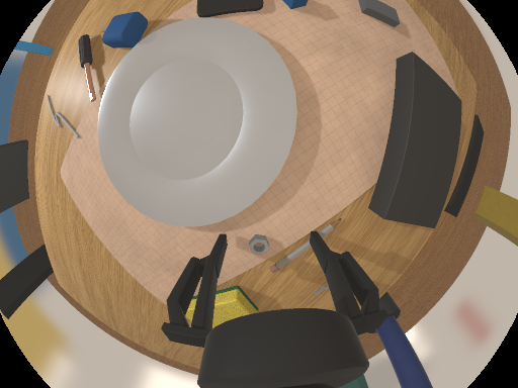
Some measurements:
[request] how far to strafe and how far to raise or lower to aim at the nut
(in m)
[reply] 0.010 left, 0.015 down
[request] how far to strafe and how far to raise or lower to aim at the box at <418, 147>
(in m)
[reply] 0.156 right, 0.108 up
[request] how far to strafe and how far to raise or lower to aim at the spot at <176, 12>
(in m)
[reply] 0.105 left, 0.266 up
